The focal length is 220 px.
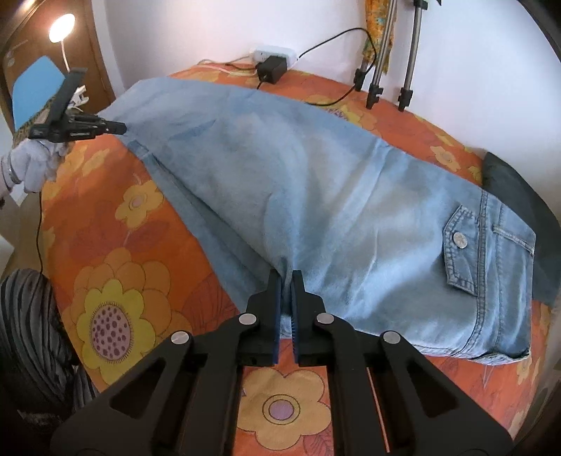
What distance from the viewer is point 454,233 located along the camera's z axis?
0.557 ft

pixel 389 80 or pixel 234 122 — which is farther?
pixel 389 80

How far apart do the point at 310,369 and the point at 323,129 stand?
0.266 meters

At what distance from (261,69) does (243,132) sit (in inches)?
9.02

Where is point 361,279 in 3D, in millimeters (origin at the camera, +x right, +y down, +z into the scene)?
(61, 44, 150)

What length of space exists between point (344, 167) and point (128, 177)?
0.278 meters

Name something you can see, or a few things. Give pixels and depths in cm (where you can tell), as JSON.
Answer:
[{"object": "dark garment", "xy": [515, 196]}, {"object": "pants", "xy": [333, 196], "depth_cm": 19.5}, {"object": "lit lamp", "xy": [61, 27]}, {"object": "back pocket", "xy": [459, 253], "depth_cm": 15.7}]

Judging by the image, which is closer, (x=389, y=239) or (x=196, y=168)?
(x=389, y=239)

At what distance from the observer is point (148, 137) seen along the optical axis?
0.279 meters

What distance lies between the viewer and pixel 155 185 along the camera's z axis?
0.742ft

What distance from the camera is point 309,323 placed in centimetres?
8.1

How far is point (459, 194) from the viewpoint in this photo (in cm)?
19.9

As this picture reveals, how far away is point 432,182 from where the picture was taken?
20.6 centimetres

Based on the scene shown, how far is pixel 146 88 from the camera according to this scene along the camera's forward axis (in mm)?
431

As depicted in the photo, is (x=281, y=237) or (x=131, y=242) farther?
(x=131, y=242)

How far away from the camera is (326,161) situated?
223mm

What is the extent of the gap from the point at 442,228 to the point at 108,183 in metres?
0.424

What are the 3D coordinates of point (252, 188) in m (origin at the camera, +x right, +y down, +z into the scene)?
(-0.026, -0.029, 0.194)
